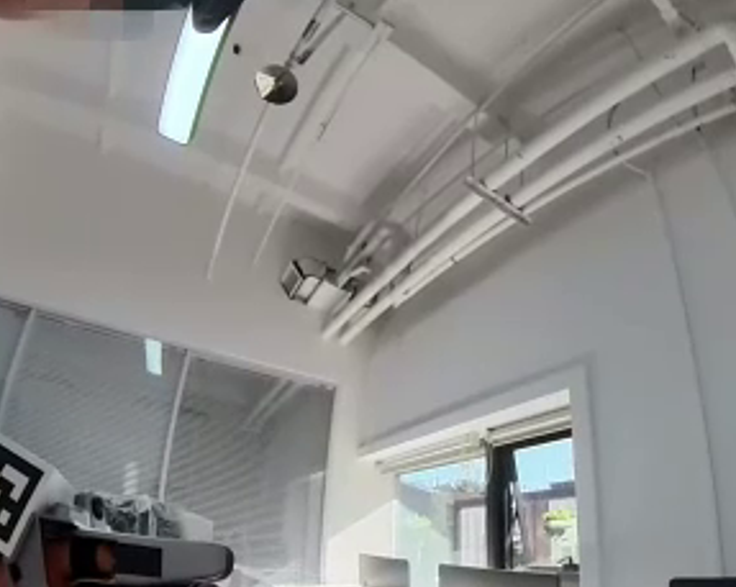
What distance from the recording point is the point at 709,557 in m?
0.667

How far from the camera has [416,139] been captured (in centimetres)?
300.2

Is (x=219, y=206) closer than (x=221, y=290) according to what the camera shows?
No

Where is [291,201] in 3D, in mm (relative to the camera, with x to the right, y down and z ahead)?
(-652, -770, 3575)

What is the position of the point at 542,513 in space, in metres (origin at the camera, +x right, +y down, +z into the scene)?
(0.844, 1.134, 1.644)

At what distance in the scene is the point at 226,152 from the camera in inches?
133.83

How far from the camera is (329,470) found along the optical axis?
2.972 meters

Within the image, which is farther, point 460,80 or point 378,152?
point 378,152

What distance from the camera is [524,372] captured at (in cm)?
179.2

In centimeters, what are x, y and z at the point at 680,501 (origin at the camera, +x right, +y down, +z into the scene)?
(98.5, 64.6, 84.3)

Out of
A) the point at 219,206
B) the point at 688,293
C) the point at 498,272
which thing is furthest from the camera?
the point at 219,206

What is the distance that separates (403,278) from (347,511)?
72.10 inches

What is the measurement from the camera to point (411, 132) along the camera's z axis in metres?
2.960

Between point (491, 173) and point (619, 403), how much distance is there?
1288 millimetres

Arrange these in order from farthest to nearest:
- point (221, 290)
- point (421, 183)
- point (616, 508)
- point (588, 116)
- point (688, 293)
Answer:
point (221, 290), point (421, 183), point (588, 116), point (688, 293), point (616, 508)

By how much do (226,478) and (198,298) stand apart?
136.8 centimetres

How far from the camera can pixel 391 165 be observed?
326.3cm

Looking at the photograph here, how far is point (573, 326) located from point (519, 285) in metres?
0.532

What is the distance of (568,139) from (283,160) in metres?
2.182

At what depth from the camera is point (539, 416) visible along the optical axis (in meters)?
1.765

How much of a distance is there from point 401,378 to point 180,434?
1.655m

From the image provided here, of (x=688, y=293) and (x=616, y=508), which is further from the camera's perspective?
(x=688, y=293)

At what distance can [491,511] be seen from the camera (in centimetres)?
186.4
